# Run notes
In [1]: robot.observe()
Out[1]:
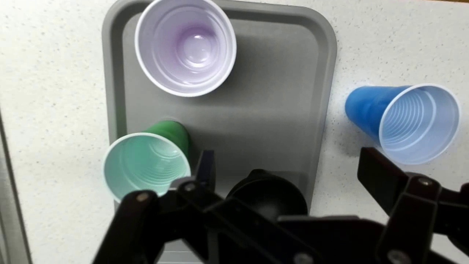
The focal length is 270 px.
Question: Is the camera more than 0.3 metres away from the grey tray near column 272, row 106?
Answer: Yes.

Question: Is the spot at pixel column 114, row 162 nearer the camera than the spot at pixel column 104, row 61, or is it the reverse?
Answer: The spot at pixel column 114, row 162.

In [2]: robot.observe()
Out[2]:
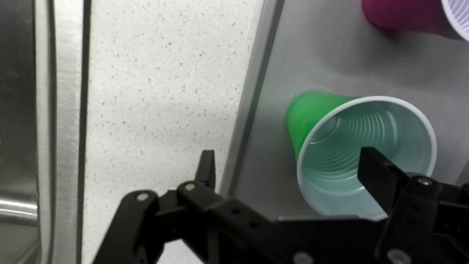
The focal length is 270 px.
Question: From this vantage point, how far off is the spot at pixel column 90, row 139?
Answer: 0.285 metres.

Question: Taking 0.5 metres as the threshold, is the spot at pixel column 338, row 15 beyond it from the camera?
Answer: No.

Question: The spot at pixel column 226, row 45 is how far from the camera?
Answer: 0.264 metres.

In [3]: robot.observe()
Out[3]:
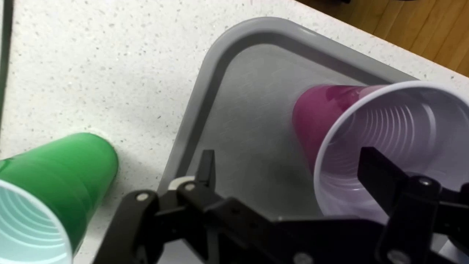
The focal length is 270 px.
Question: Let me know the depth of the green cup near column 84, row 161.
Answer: 0.200 metres.

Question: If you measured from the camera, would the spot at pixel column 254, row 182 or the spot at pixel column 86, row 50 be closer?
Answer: The spot at pixel column 86, row 50.

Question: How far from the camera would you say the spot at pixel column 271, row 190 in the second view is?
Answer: 0.317 metres.

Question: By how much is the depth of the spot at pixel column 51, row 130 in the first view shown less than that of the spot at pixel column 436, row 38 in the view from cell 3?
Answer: 0.707 metres.

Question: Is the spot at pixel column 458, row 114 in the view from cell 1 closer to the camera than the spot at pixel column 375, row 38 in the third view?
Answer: No.

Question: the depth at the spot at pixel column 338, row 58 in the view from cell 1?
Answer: 0.378 metres.

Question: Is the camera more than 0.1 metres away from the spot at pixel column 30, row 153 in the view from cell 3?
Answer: Yes.

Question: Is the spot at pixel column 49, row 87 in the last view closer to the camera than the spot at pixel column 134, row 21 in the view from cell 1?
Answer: Yes.

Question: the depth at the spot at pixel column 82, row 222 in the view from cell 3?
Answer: 0.168 metres.

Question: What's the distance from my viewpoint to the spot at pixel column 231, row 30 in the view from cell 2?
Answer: 0.259 metres.

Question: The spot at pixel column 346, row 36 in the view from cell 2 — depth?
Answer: 0.265 metres.

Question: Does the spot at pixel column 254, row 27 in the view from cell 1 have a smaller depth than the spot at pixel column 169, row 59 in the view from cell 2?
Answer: No.

